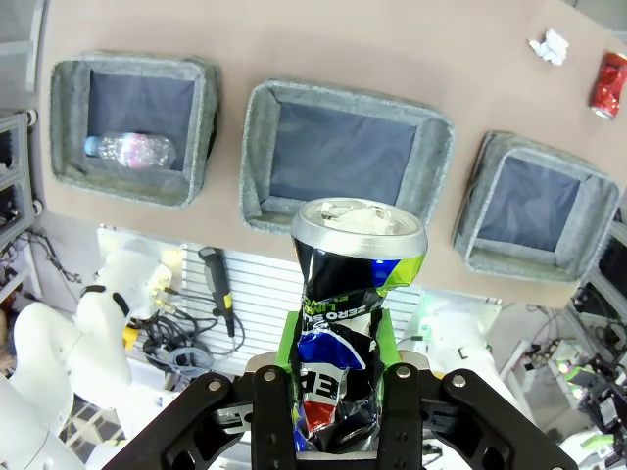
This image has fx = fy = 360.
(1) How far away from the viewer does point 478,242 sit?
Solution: 60.6 centimeters
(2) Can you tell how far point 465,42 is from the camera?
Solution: 45.4 centimeters
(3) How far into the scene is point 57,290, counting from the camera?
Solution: 184.0 centimeters
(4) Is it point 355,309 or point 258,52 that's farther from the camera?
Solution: point 258,52
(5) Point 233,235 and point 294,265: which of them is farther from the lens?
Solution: point 294,265
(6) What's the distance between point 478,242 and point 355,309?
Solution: 55.8 centimeters
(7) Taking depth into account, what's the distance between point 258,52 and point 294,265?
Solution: 48.7 centimeters
